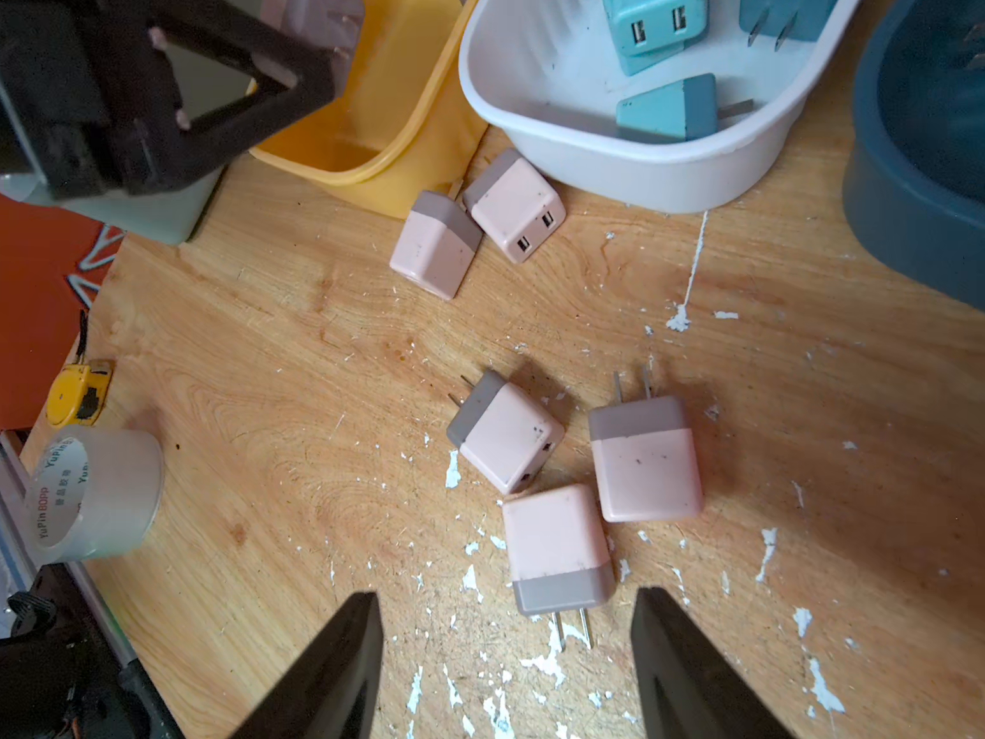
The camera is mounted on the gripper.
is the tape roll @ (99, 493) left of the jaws Yes.
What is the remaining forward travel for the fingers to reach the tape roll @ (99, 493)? Approximately 17.6 cm.
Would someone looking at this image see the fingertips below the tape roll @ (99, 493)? Yes.
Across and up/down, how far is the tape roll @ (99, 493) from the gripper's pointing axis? 29.8 cm to the left; 12.9 cm down.
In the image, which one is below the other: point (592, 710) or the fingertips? Point (592, 710).
